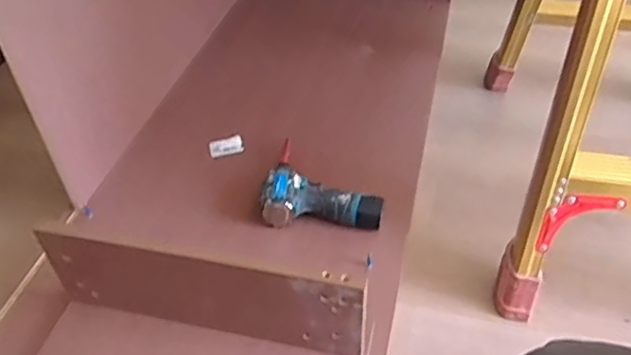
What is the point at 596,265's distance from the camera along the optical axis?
1.005 m

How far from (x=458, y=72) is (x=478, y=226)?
560 mm

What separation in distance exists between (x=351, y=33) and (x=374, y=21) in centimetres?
6.3

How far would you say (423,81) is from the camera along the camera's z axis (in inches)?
56.10

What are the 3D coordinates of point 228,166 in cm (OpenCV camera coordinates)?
(-16.8, -2.2, 111.7)

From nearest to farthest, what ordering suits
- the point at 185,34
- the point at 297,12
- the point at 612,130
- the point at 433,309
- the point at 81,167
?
1. the point at 433,309
2. the point at 81,167
3. the point at 612,130
4. the point at 297,12
5. the point at 185,34

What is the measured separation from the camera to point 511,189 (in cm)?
109.4

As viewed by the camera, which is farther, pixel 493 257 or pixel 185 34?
pixel 185 34

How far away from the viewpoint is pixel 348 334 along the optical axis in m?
0.738

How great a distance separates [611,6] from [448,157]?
0.472 metres

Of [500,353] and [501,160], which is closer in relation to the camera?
[500,353]

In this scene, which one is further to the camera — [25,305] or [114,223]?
[114,223]

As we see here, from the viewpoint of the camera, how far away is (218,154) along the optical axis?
112.9 cm

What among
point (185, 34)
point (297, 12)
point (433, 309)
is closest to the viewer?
point (433, 309)

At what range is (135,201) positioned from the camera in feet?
3.422

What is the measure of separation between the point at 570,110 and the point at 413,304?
1.287 ft

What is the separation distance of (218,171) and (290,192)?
8.23 inches

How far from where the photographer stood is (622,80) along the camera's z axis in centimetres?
145.9

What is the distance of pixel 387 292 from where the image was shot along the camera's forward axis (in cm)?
87.5

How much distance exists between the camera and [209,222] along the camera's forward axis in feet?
3.252

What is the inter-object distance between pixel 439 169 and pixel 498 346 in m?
0.356

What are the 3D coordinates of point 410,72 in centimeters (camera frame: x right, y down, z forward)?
(23.5, -26.1, 142.4)

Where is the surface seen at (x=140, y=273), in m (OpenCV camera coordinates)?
(-0.228, 0.124, 0.759)
